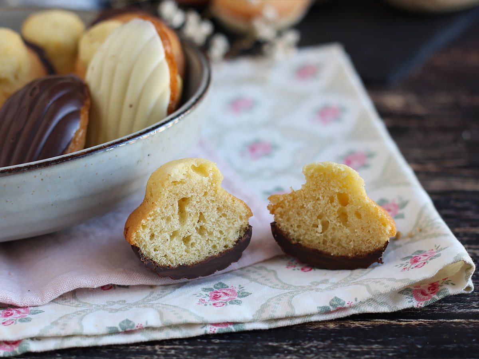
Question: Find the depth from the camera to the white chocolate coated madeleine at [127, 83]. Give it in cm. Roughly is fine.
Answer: 35 cm

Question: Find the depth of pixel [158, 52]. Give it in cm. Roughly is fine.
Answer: 35 cm

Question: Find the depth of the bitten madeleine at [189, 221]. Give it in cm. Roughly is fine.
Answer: 31 cm

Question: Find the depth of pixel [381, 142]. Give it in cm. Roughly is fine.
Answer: 41 cm

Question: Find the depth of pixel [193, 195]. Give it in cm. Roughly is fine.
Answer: 31 cm

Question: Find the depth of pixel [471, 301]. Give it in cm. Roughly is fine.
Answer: 31 cm

